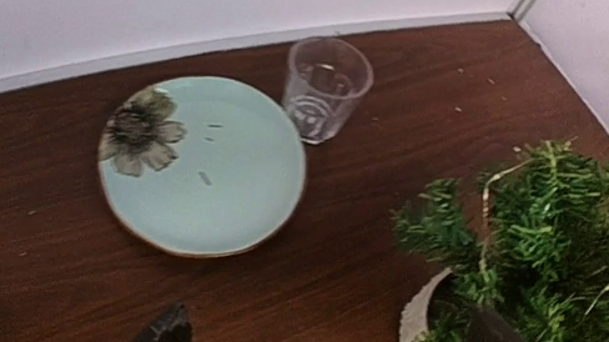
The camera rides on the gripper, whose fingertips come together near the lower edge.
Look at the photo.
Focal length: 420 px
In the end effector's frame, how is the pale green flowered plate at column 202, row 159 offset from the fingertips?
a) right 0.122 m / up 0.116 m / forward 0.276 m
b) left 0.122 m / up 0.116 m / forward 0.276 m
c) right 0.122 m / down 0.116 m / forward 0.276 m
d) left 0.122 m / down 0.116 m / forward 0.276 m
d
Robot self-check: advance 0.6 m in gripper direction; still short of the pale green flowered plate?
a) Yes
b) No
b
